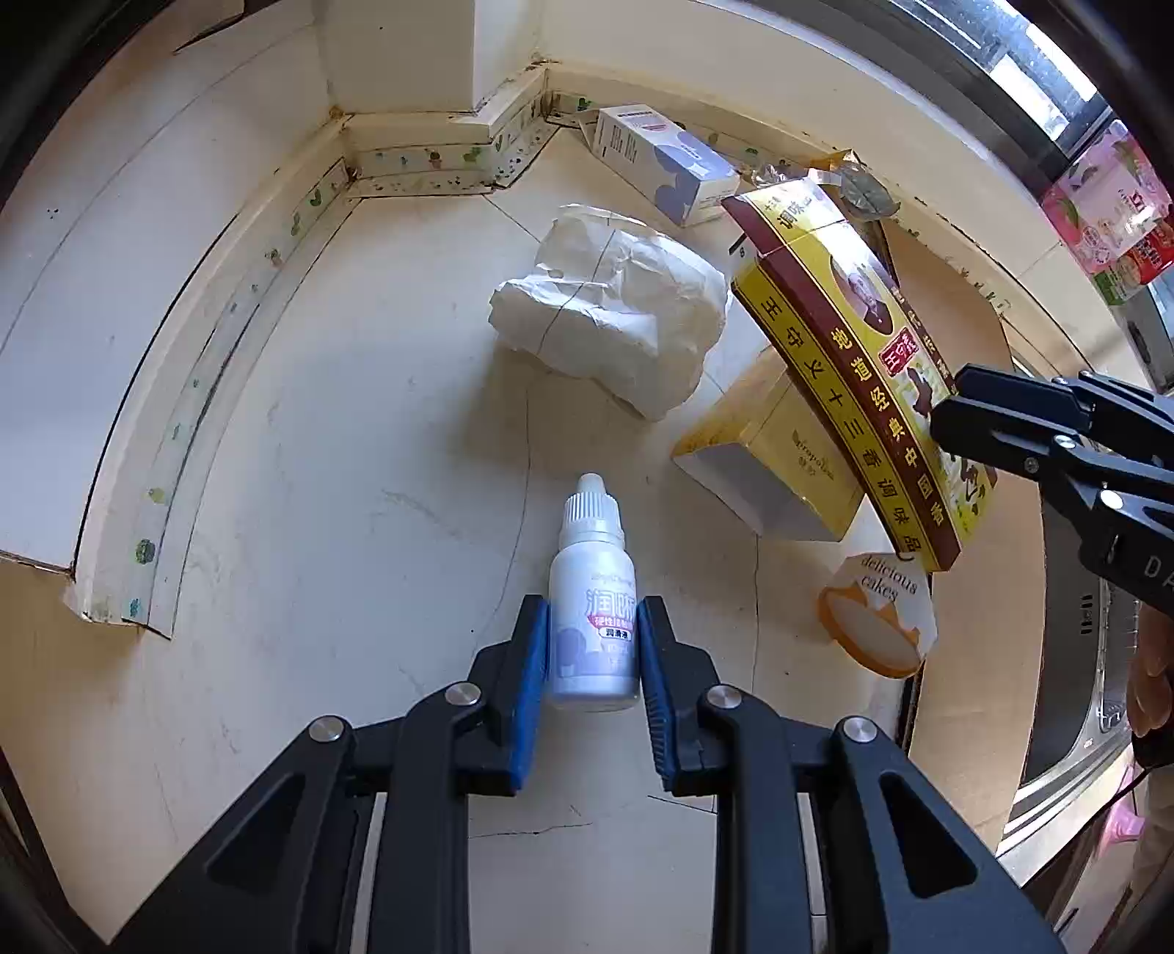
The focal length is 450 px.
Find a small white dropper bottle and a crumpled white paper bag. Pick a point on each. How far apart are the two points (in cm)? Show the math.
Small white dropper bottle: pixel (588, 566), depth ~ 11.6 cm
Crumpled white paper bag: pixel (617, 308), depth ~ 13.5 cm
Gap across the image ~ 7.8 cm
Depth gap = 13.5 - 11.6 = 1.9 cm
Distance = sqrt(gap across the image**2 + depth gap**2) = sqrt(7.8**2 + 1.9**2) = 8.0 cm
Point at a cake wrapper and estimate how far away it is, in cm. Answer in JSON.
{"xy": [877, 617], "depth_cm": 12.0}
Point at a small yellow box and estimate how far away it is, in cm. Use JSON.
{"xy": [771, 455], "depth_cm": 13.2}
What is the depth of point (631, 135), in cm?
18.6
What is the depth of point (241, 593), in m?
0.134
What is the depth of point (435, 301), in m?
0.177
